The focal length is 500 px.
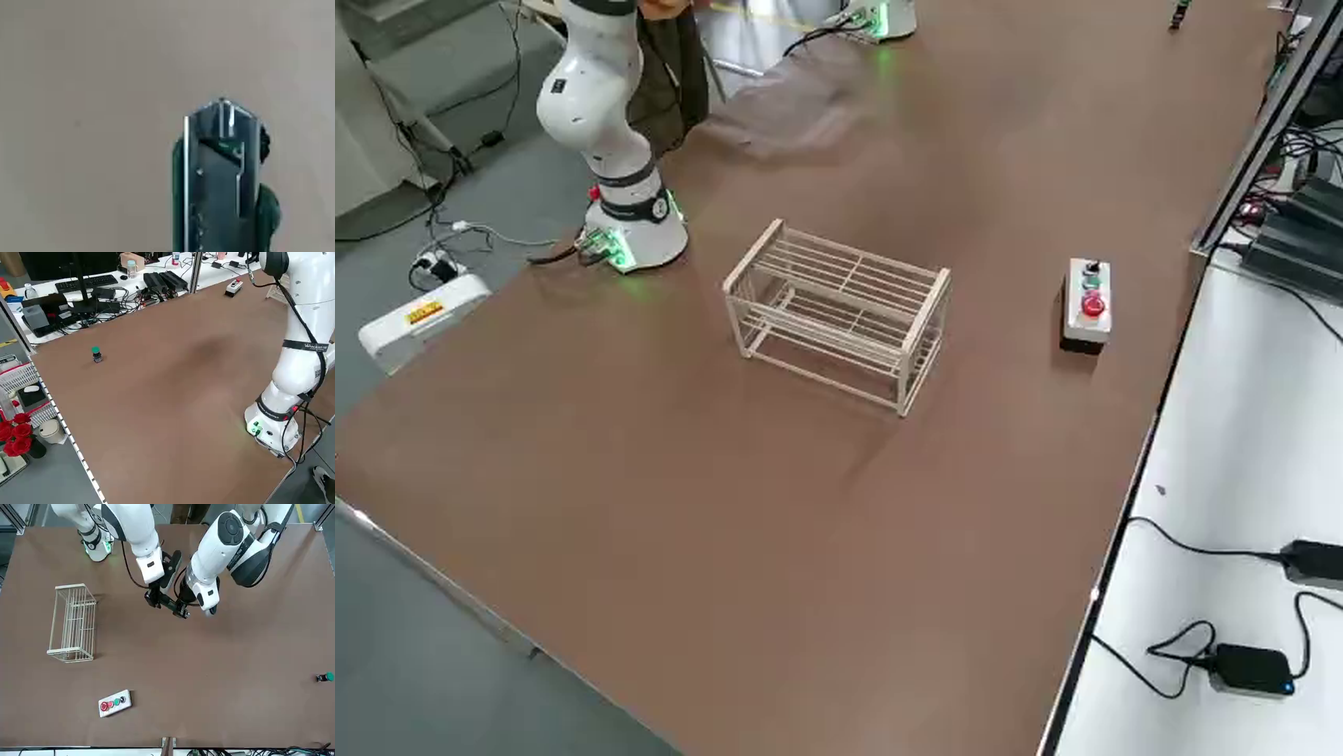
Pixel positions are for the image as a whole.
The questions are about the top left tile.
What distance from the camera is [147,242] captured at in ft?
2.138

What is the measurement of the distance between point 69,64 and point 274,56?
0.214 metres

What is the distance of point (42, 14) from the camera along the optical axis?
51.4 centimetres

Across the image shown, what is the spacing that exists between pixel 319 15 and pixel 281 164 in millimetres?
185

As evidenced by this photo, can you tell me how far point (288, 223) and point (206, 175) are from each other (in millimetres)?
516

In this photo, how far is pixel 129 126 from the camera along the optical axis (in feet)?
1.872

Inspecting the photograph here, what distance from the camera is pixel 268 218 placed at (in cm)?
14.2

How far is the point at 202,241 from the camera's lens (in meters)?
0.143

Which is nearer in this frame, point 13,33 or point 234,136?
point 234,136

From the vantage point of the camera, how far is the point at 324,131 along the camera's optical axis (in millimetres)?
559

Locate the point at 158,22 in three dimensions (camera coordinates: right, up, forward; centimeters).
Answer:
(-0.9, 10.5, 51.0)

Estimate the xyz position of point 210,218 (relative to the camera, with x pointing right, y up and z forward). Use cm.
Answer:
(1.2, -2.6, 14.3)

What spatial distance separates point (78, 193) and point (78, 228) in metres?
0.053

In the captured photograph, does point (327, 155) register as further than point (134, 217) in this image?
No

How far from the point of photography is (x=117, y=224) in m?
0.640

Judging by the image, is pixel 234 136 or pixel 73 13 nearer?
pixel 234 136

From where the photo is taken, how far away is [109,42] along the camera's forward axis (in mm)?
523

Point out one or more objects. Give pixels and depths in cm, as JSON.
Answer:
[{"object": "knife", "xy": [220, 214], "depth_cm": 14.2}]
